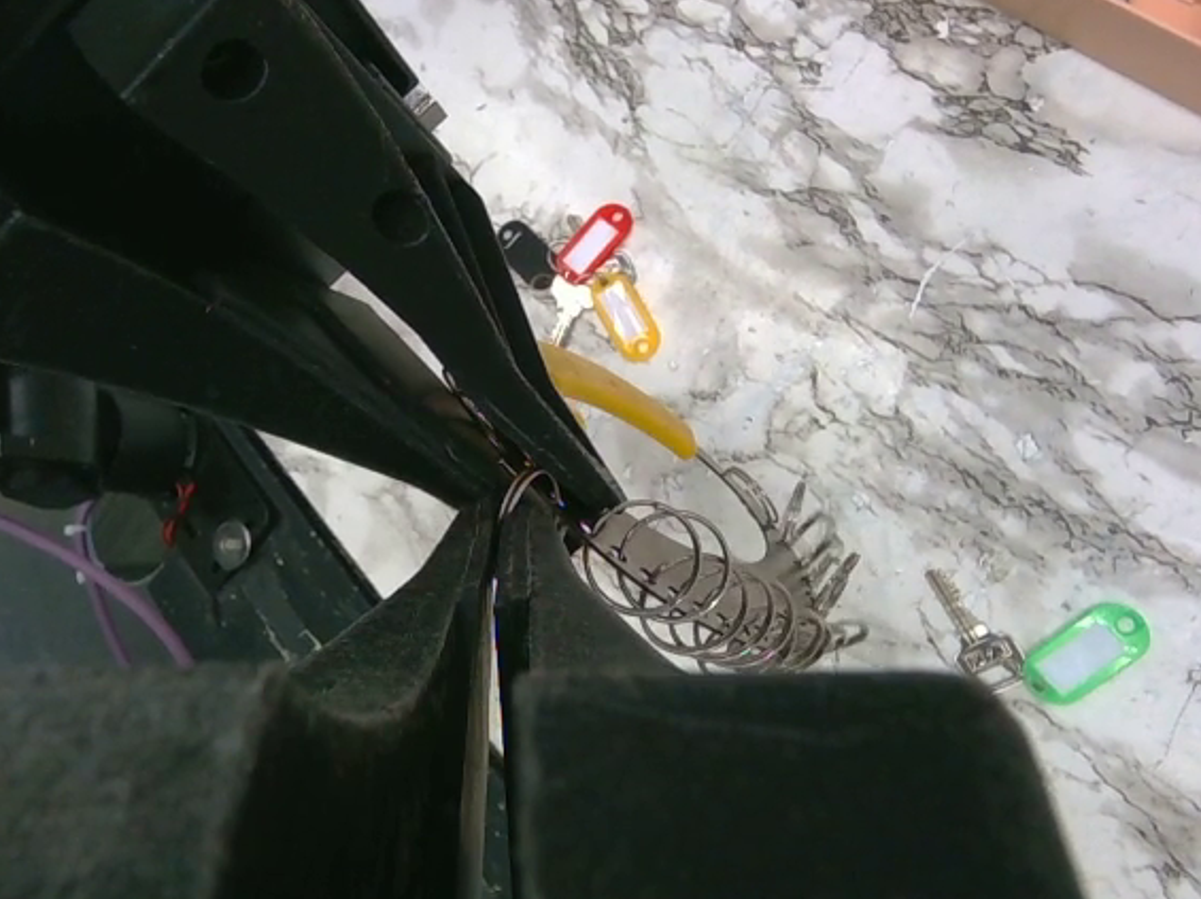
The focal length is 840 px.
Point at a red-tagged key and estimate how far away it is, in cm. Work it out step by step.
Position in the image: (606, 230)
Edge pixels: (562, 275), (626, 210)
Size in the image = √((626 − 562)² + (275 − 210)²) = 91 px
Actual size ≈ 4.7 cm
Depth = focal length × actual size / size in the image = 840 × 4.7 / 91 = 43.4 cm
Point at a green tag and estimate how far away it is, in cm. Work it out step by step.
Position in the image: (1087, 651)
Edge pixels: (1031, 692), (1140, 614)
Size in the image = √((1140 − 1031)² + (692 − 614)²) = 134 px
Actual size ≈ 4.9 cm
Depth = focal length × actual size / size in the image = 840 × 4.9 / 134 = 30.7 cm
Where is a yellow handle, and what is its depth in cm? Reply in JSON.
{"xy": [583, 381], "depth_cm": 22.4}
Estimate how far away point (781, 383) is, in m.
0.386
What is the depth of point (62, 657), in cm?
57.6
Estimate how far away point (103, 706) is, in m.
0.033
